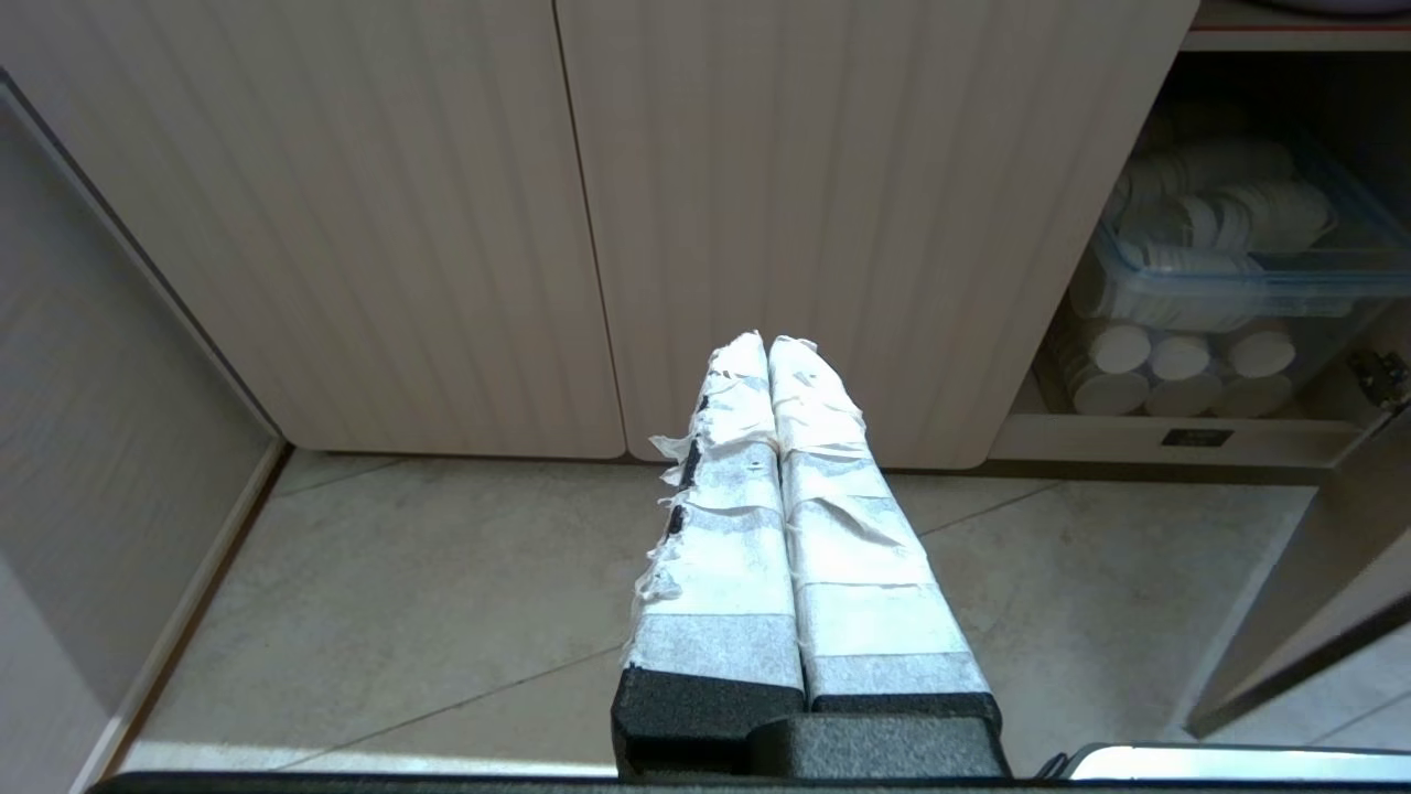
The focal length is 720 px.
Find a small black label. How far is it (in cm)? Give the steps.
Pixel: (1183, 437)
Opposite edges: (1164, 438), (1228, 438)
Span in the image = 1228 - 1164 = 64 px
Actual span ≈ 7.0 cm
Distance = focal length × actual span / span in the image = 720 × 7.0 / 64 = 78.8 cm
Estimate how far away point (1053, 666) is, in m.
0.74
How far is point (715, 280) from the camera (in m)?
0.64
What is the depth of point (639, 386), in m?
0.76
